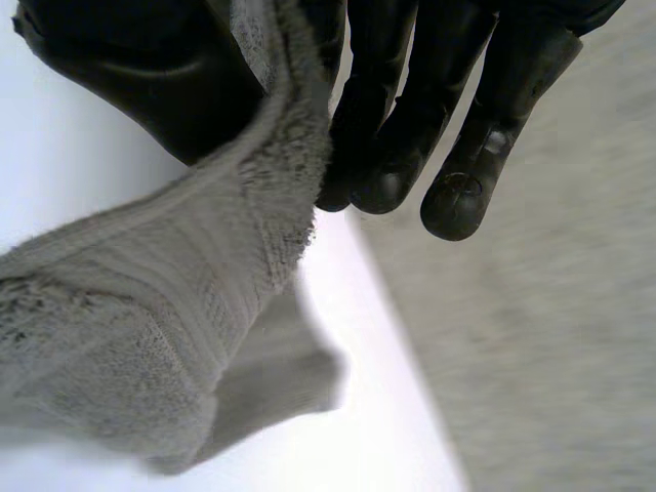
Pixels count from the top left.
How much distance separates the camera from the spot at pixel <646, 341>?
approx. 48.2 centimeters

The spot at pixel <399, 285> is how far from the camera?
approx. 62.2 centimeters

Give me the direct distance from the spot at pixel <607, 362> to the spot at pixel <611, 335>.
approx. 3.5 centimeters

